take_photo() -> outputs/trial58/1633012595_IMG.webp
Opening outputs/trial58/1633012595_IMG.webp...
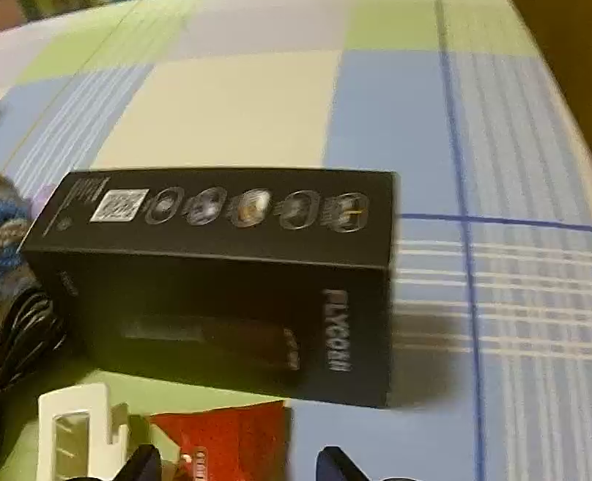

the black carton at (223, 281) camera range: 17 cm
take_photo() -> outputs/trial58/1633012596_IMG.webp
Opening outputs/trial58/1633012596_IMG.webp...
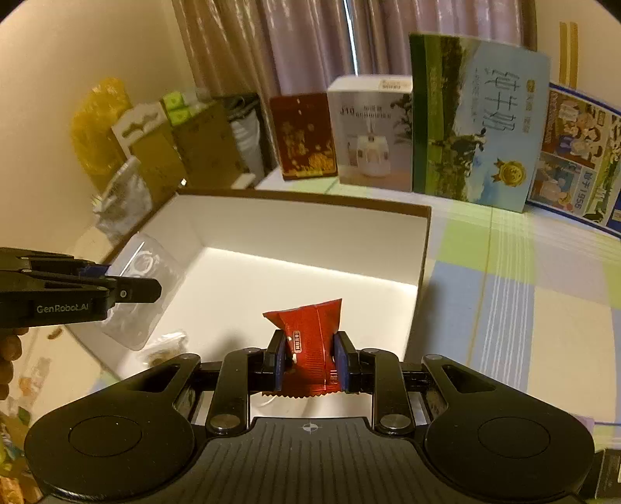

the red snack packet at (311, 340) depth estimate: 13 cm
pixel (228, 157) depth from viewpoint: 124 cm
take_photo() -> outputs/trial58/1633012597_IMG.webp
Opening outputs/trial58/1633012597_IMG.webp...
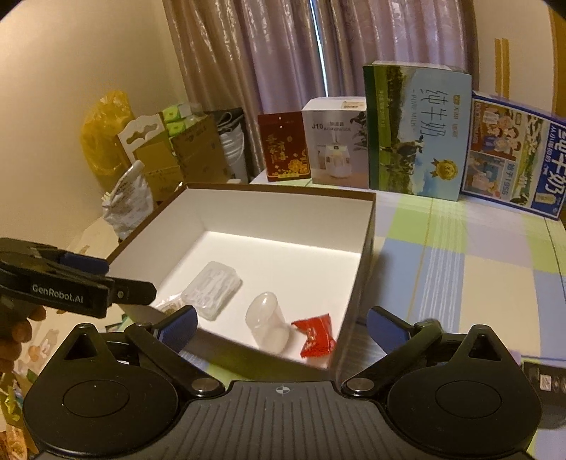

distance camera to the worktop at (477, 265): 35 cm
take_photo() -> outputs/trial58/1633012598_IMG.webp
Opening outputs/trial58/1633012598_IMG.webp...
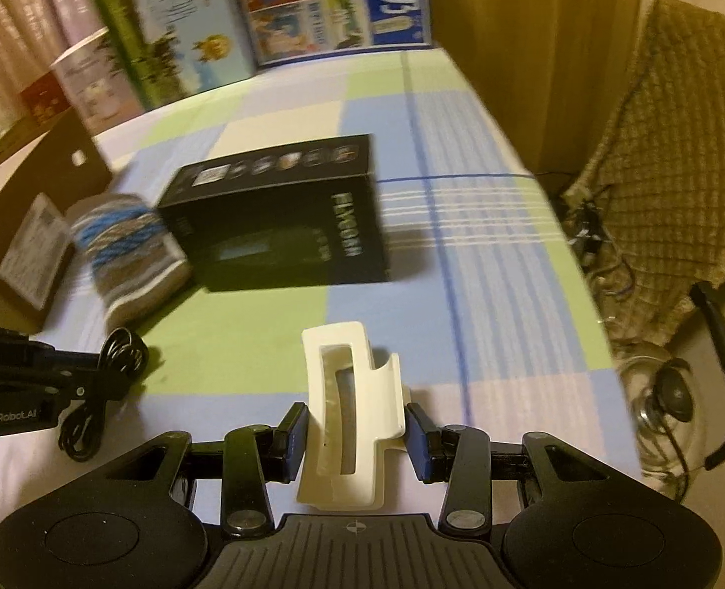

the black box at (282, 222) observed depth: 20 cm
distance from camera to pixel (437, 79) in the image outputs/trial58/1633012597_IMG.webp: 33 cm
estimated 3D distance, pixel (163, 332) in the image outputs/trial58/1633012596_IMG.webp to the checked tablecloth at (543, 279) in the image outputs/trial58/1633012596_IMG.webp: 52 cm
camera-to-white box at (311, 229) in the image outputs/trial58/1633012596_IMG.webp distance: 33 cm
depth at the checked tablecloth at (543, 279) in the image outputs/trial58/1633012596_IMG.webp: 30 cm
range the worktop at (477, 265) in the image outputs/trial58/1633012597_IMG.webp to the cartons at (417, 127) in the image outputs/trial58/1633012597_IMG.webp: 27 cm
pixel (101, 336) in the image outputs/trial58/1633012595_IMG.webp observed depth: 21 cm
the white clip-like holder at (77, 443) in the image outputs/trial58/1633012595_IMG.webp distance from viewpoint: 18 cm
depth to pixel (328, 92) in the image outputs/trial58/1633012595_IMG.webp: 36 cm
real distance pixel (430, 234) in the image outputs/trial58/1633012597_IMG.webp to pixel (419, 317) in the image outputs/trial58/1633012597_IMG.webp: 18 cm
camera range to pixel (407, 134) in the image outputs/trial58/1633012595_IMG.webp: 32 cm
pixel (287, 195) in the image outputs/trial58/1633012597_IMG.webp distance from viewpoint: 39 cm
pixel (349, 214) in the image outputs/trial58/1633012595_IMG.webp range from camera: 17 cm
